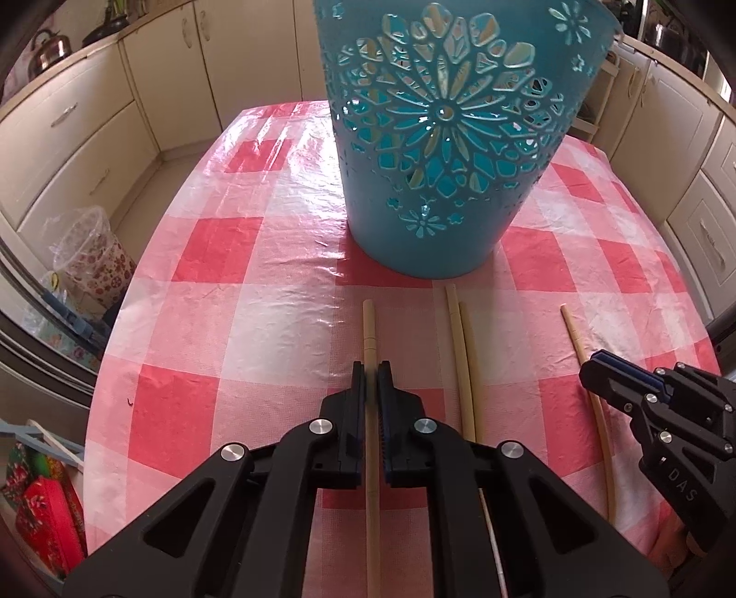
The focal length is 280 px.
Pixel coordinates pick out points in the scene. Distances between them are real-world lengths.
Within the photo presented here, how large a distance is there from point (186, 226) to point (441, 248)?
178mm

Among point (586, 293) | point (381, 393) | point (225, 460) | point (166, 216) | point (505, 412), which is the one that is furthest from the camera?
point (166, 216)

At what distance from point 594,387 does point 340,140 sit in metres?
0.182

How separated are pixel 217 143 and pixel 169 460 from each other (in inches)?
11.19

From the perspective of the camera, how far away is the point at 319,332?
14.1 centimetres

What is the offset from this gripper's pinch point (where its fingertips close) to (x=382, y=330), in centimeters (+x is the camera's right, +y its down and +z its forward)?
(0.8, -1.9, 1.2)

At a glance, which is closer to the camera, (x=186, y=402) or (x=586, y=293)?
(x=186, y=402)

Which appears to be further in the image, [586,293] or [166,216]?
[166,216]

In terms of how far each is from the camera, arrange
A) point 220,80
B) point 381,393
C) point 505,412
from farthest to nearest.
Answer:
1. point 220,80
2. point 505,412
3. point 381,393

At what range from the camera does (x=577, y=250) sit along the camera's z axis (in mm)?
177

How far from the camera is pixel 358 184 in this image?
125 millimetres

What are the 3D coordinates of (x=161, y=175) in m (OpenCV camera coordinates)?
(-0.939, -0.565, 0.958)

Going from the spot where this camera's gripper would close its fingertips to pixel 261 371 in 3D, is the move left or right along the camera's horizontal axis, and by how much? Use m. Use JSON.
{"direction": "left", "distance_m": 0.051}

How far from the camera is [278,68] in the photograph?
2.441ft

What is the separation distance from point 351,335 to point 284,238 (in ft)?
0.256

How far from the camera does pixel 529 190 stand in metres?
0.110

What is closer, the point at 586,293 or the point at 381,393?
the point at 381,393

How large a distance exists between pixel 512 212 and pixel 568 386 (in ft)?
0.333

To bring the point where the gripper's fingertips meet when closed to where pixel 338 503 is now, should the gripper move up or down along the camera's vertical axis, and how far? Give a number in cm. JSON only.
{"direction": "down", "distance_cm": 5.3}

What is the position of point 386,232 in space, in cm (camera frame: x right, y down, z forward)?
(1.0, -3.3, 13.8)

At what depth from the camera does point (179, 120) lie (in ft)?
2.786

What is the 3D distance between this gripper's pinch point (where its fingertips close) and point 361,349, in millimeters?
12

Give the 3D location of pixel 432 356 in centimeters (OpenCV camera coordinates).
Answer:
(3.3, 2.9, 13.6)

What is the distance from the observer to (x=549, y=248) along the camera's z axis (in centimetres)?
17.6

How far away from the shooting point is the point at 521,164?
87 mm

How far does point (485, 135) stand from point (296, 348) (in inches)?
4.85

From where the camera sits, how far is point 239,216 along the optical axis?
18.3 cm
